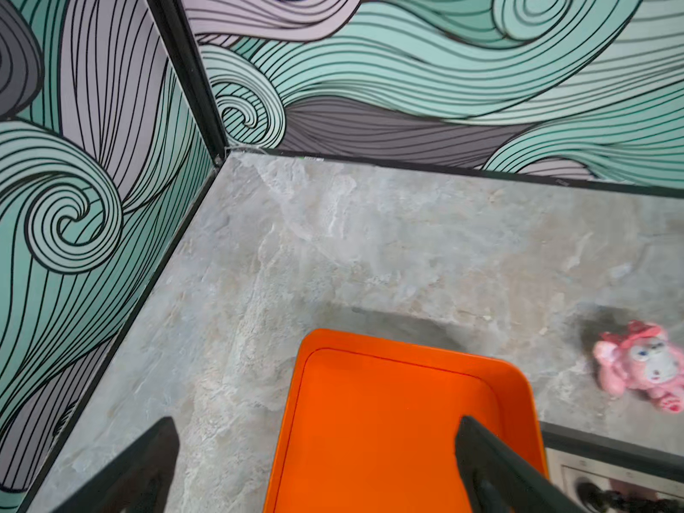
To center the gripper on the orange tray located at [380, 398], go left or right? right
Tell me the along-axis distance from the gripper's tips to the pink pig toy located at [642, 362]. (Unit: centimeters) Digits only. 11.6
Give me the range from the camera to the orange tray located at [380, 398]. (Unit: centimeters) Digits only. 27.0
For alignment with the pink pig toy located at [642, 362], what lateral step should the arm take in centimeters? Digits only. Use signs: + is right. 27.6
